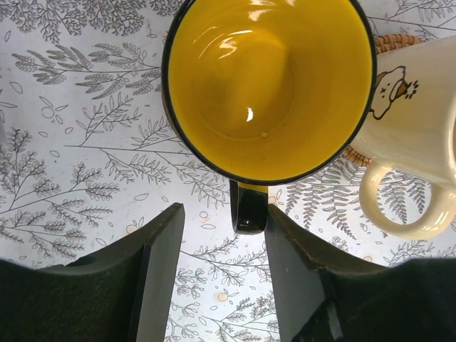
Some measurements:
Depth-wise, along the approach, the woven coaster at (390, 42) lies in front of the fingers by 11.6 centimeters.
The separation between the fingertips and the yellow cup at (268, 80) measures 8.4 centimeters.
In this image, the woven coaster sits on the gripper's right.
